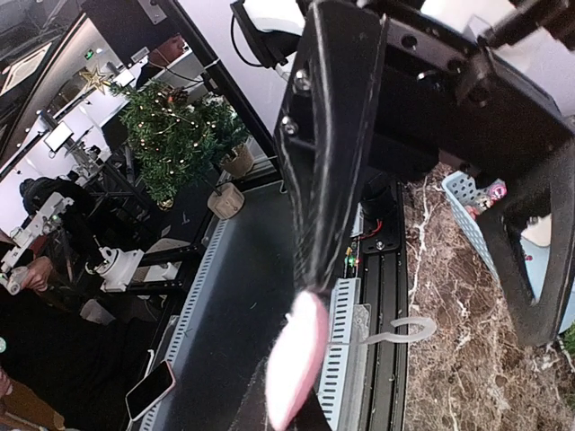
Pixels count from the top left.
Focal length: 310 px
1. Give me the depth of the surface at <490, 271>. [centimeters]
38.0 cm.
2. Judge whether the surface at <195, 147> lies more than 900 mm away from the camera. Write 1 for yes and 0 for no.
0
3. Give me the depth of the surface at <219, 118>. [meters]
0.818 m.
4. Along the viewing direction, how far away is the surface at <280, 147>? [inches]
4.4 in.
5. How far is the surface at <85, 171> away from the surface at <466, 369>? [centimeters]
330.6 cm.
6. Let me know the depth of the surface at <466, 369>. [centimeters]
31.3 cm.
